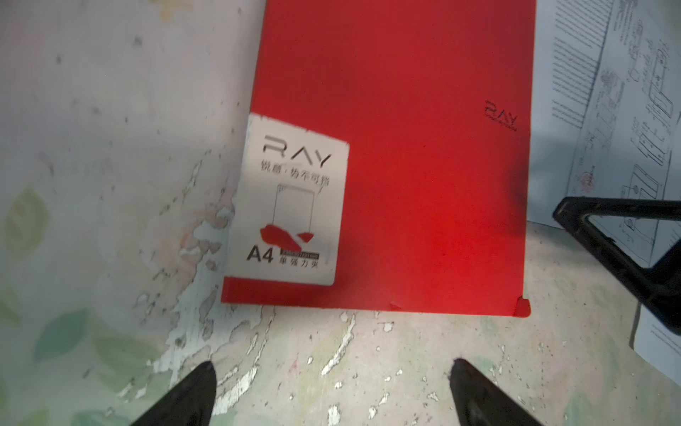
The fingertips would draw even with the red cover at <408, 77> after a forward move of 13 cm.
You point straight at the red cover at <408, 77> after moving 6 cm to the right and 10 cm up.
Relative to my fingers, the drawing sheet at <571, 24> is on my right.
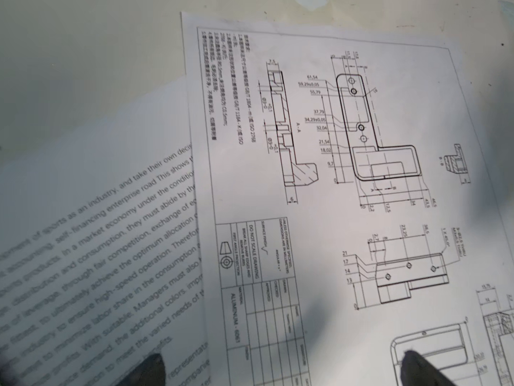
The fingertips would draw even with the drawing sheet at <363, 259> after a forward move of 5 cm.
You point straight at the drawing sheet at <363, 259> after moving 5 cm to the right and 1 cm up.
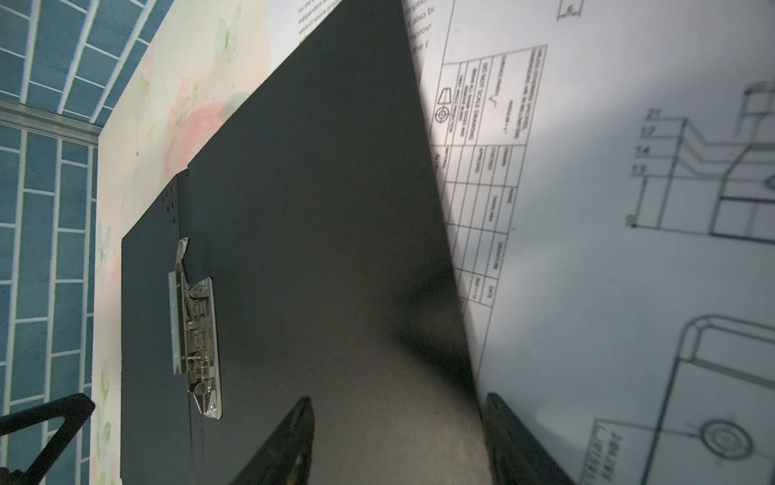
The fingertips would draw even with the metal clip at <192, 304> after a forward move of 12 cm.
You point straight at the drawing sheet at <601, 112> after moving 6 cm to the right and 9 cm up.
